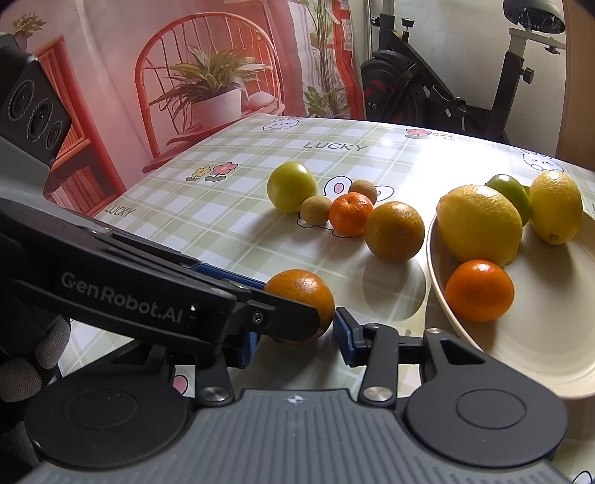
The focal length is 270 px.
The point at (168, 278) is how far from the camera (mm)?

That's 68 mm.

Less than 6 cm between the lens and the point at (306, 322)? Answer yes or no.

no

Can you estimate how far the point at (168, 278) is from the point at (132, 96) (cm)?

Roughly 69.1 cm.

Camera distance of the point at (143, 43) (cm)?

Estimated at 46.8 cm.

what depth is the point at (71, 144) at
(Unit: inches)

I'd say 18.3 in.

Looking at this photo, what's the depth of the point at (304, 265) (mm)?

I'd estimate 216 mm.

